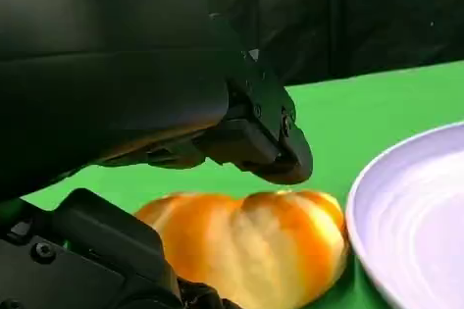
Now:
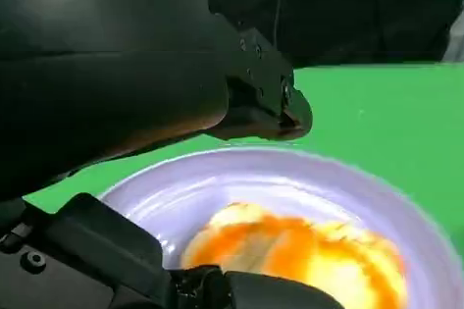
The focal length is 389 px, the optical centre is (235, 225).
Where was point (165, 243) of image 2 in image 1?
[440, 214]
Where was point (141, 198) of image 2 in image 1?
[404, 167]
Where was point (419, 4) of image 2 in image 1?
out of view
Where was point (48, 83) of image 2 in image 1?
on the gripper
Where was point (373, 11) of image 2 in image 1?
out of view
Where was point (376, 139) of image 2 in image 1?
out of view
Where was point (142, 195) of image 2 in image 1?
[405, 164]
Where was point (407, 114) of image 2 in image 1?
out of view
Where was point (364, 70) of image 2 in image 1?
out of view
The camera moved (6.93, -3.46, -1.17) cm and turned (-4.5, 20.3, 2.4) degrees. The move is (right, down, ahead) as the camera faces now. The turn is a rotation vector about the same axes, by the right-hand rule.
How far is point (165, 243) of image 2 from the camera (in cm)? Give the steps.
Same point in image 1: (440, 214)
Lens distortion: small
With the camera's turn undone = (440, 214) rotated by (4.5, -20.3, -2.4) degrees = (286, 181)
Parallax in x = 286 − 165 = 121 px
Pixels from centre = 286 − 235 = 51 px
Depth = (focal length × move right − pixels from centre × move ahead) ÷ parallax = (389 × 6.93 − 51 × (-1.17)) ÷ 121 = (2695.77 − (-59.67)) ÷ 121 = 2755.44 ÷ 121 = 22.8 cm
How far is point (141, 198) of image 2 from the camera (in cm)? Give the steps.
Same point in image 1: (404, 167)
Lens distortion: small
With the camera's turn undone = (404, 167) rotated by (4.5, -20.3, -2.4) degrees = (255, 137)
Parallax in x = 255 − 141 = 114 px
Pixels from centre = 255 − 235 = 20 px
Depth = (focal length × move right − pixels from centre × move ahead) ÷ parallax = (389 × 6.93 − 20 × (-1.17)) ÷ 114 = (2695.77 − (-23.4)) ÷ 114 = 2719.17 ÷ 114 = 23.9 cm
